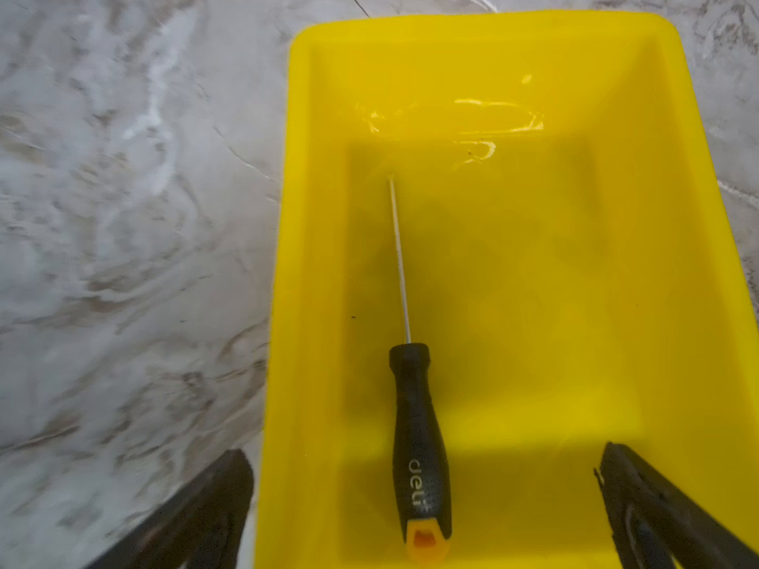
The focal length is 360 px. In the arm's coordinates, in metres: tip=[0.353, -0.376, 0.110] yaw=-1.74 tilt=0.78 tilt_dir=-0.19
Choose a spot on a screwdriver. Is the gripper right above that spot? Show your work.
Screwdriver: pixel (417, 429)
Spot straight below the gripper: (423, 424)
Offset right in the picture ≈ -0.003 m
Offset up in the picture ≈ -0.001 m
Picture right, in the arm's axes = (cos(yaw), sin(yaw)) = (cos(-1.74), sin(-1.74)) = (-0.168, -0.986)
Picture up, in the arm's axes = (-sin(yaw), cos(yaw)) = (0.986, -0.168)
Move = offset right × picture right + offset up × picture up = -0.003 × (-0.168, -0.986) + (-0.001) × (0.986, -0.168) = (0.000, 0.003) m
Goal = tip + move = (0.353, -0.376) + (0.000, 0.003) = (0.353, -0.373) m
Length of the move = √(0.000² + 0.003²) = 0.003 m
Lined up (within 0.02 m)? 0.003 < 0.02, so yes
